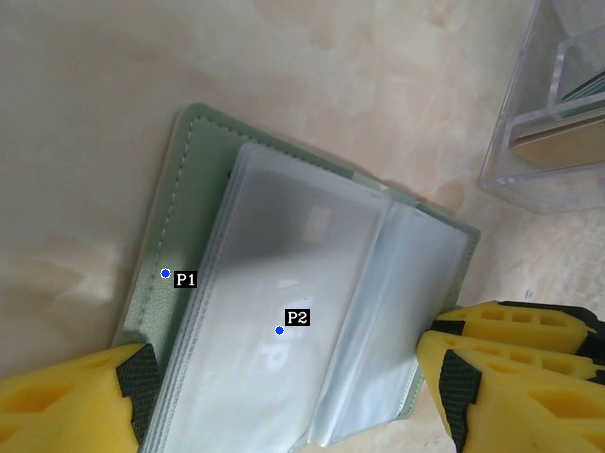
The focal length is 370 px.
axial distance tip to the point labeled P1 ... 0.010m
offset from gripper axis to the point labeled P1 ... 0.034m to the left, then 0.021m up
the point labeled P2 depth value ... 0.110m
